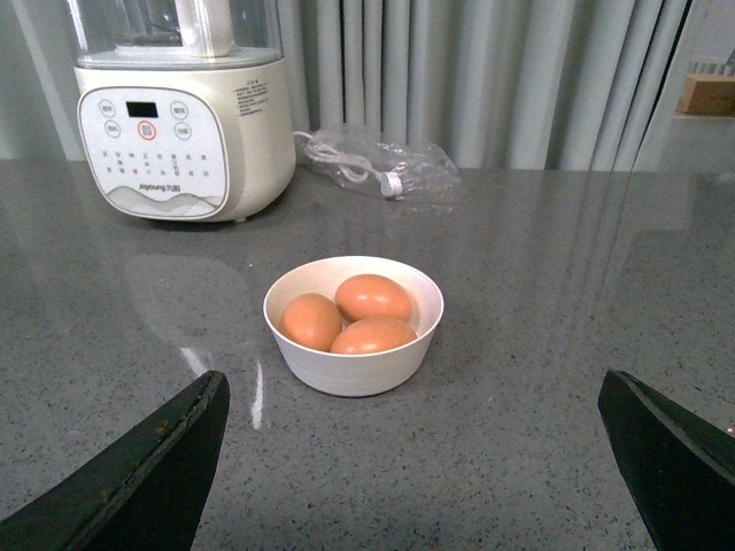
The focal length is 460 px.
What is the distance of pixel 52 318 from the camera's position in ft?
1.196

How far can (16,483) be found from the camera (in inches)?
9.29

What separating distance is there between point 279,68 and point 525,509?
1.585ft

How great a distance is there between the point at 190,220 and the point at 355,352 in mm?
302

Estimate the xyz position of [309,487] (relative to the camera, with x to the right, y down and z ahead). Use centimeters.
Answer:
(-3.1, 10.6, 23.5)

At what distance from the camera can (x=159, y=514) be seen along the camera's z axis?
7.5cm

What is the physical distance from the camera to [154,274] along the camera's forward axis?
0.424m

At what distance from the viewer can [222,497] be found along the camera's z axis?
0.230 metres

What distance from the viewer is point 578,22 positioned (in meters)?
0.620

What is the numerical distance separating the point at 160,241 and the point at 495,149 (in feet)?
1.685

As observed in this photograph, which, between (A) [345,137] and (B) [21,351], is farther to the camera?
(A) [345,137]

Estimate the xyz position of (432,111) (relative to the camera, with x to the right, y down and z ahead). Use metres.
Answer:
(0.095, -0.254, 0.683)

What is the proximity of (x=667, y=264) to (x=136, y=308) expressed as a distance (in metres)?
0.490

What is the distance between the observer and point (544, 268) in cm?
43.6

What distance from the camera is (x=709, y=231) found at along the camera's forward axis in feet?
1.668

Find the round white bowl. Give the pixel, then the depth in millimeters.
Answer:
[354,370], 262 millimeters

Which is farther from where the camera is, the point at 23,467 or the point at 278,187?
the point at 278,187

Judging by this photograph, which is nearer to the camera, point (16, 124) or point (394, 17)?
point (394, 17)
